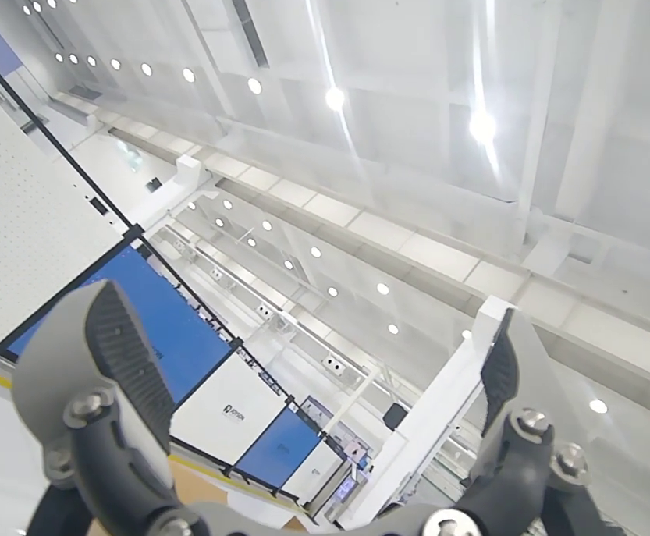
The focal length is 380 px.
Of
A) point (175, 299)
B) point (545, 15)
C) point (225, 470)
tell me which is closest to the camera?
point (175, 299)

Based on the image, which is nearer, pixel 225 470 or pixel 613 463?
pixel 225 470

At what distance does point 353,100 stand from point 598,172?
5.796 metres

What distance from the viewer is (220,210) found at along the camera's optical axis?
1447.7 centimetres

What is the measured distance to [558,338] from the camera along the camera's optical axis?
814.0 cm

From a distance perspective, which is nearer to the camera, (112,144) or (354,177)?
(354,177)

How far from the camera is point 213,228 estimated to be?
48.517ft

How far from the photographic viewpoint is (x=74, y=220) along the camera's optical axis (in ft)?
6.968

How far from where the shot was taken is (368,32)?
8.483 metres

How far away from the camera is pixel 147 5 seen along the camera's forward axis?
11166mm

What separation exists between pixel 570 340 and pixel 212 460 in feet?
24.149

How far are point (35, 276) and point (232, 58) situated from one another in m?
10.532

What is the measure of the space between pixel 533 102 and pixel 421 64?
98.21 inches

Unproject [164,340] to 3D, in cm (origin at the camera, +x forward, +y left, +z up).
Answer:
(285.9, 126.2, -57.1)

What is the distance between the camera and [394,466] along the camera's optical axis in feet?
24.201

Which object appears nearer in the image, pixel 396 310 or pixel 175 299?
pixel 175 299

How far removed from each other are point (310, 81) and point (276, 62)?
3.835ft

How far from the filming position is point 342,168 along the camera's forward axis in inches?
436.11

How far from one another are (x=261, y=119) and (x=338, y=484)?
10683 mm

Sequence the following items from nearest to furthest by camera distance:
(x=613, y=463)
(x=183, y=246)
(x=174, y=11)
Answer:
(x=613, y=463) → (x=174, y=11) → (x=183, y=246)

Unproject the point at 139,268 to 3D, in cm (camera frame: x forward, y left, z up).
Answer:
(251.7, 127.5, 0.2)

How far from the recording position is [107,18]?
12.686 meters

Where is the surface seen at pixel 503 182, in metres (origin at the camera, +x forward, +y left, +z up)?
(8.628, -4.057, 1.946)
